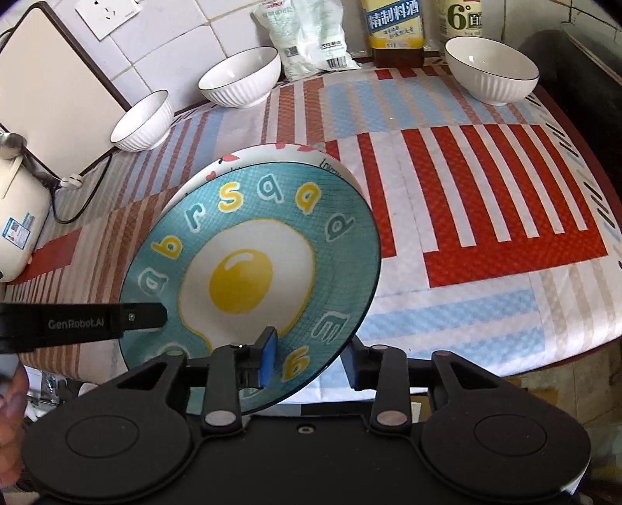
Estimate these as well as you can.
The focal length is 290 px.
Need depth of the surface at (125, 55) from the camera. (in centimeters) 31.4
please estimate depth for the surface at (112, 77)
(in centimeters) 34.0
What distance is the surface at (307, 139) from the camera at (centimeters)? 29.5
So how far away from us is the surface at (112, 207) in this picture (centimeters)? 35.0
